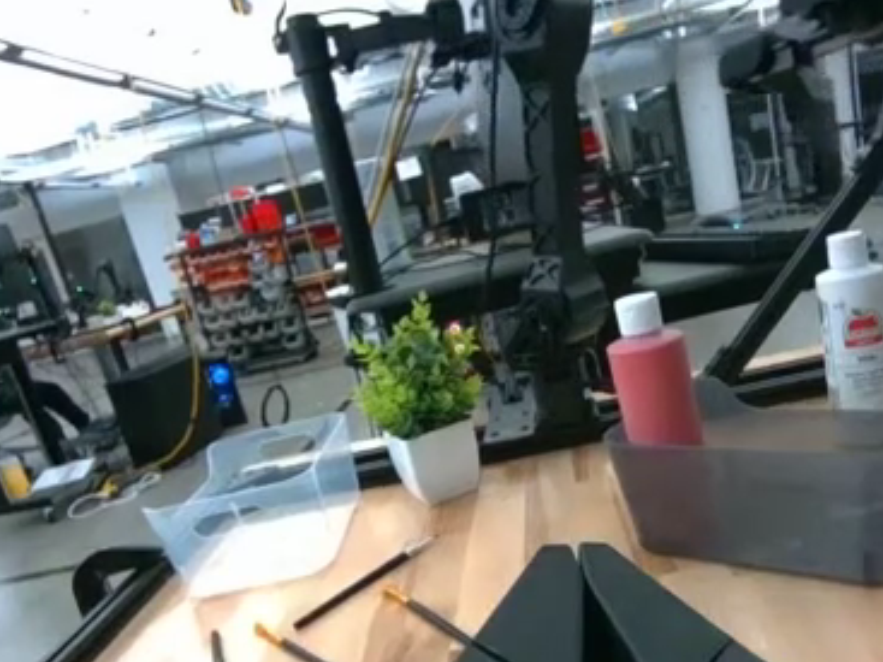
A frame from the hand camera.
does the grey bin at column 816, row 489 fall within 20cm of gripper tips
No.
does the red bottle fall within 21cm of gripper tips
No.
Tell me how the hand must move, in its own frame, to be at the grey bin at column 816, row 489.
Right: 16.4cm, down: 12.1cm, forward: 30.5cm.
